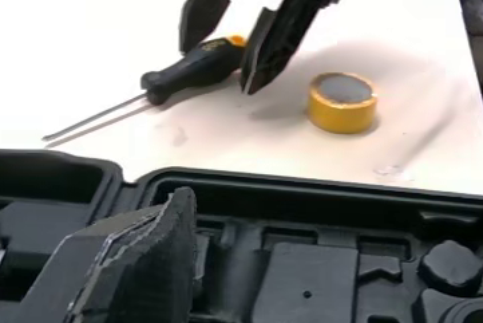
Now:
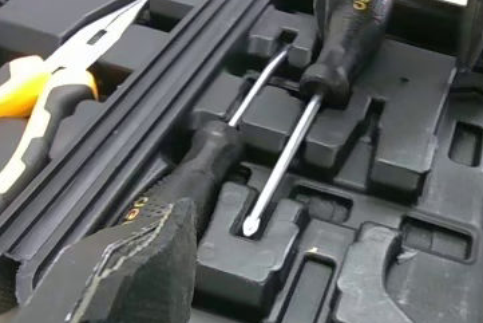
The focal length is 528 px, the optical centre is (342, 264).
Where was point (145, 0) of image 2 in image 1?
[0, 258]
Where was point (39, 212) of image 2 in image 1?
out of view
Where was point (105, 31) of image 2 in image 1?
out of view
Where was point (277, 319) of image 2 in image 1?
out of view
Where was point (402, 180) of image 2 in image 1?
out of view
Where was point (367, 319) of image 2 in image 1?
out of view
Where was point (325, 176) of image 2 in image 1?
out of view
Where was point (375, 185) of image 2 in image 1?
out of view
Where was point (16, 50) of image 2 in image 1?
out of view
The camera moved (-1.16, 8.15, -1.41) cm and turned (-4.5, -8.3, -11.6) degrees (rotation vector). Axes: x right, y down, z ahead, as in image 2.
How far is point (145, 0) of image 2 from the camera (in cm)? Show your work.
Same point in image 1: (0, 258)
Lens distortion: too large to triangulate
Depth ≈ 25.6 cm
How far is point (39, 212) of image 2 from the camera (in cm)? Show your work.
Same point in image 1: out of view, so can't triangulate
Depth ≈ 16.8 cm
